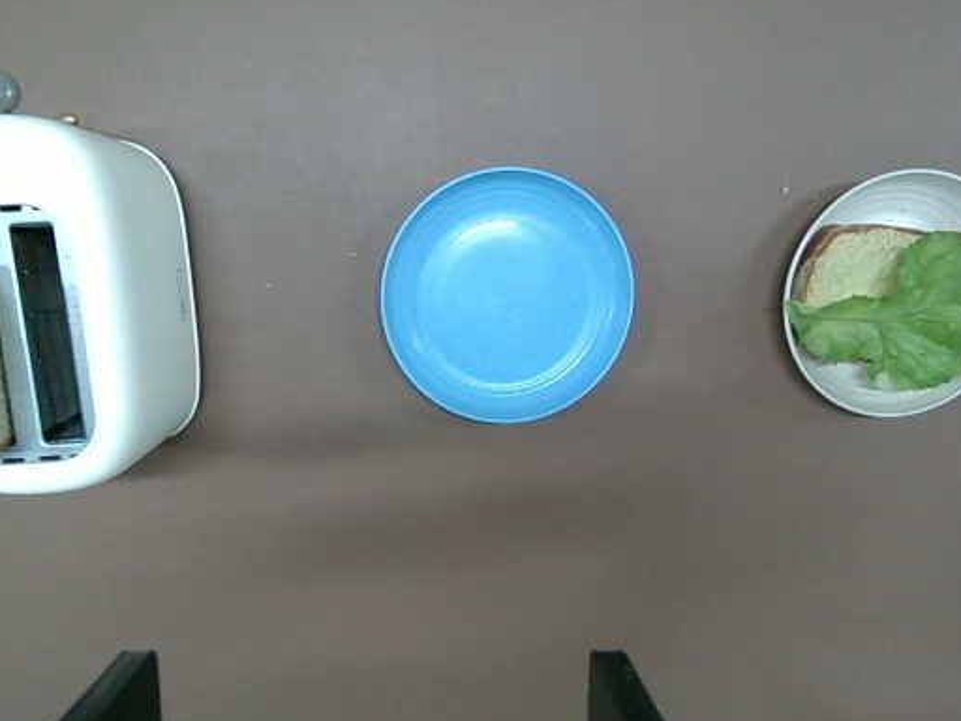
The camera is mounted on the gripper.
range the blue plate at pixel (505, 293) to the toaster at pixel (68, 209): 320 mm.
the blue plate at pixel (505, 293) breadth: 198 mm.
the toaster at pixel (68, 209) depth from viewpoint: 410 mm.
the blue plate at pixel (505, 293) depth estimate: 584 mm.
